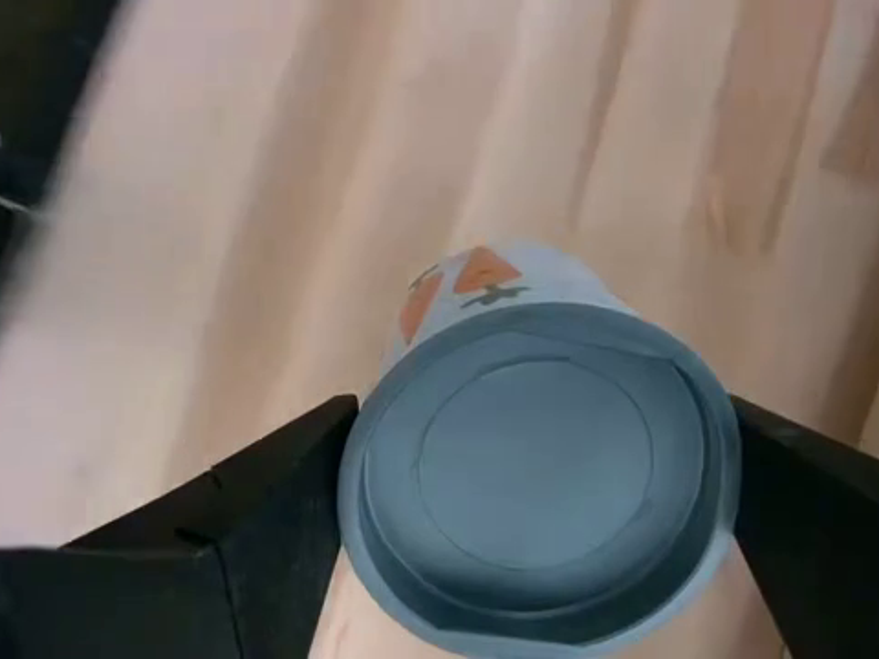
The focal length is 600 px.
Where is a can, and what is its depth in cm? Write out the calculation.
Location: (539, 487)
Edge pixels: (368, 397), (729, 540)
Size in pixels = √((729 − 368)² + (540 − 397)²) = 388 px
True size ≈ 5.9 cm
Distance = focal length × true size ÷ size in pixels = 600 × 5.9 ÷ 388 = 9.1 cm
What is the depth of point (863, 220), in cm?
25.4
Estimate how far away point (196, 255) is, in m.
0.21
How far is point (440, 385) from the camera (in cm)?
9.0
